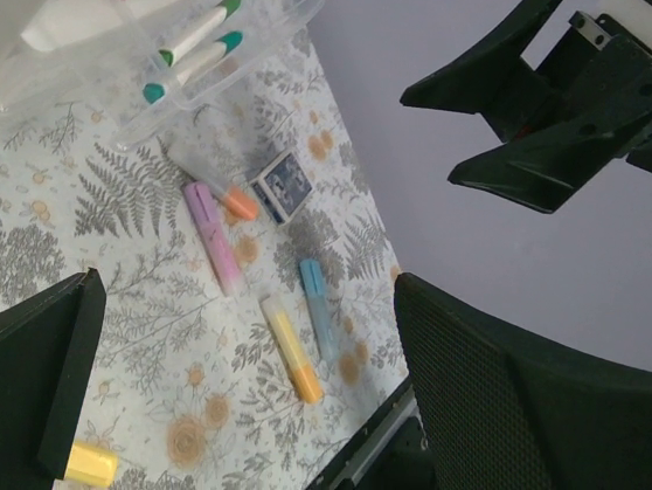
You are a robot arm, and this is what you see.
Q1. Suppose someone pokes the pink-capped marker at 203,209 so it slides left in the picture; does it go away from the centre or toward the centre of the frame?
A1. away from the centre

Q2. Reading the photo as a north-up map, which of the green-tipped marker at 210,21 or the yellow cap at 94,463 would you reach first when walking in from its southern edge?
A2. the yellow cap

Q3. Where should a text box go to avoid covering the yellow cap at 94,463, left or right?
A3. right

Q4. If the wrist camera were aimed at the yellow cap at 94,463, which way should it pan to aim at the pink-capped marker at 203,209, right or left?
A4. right

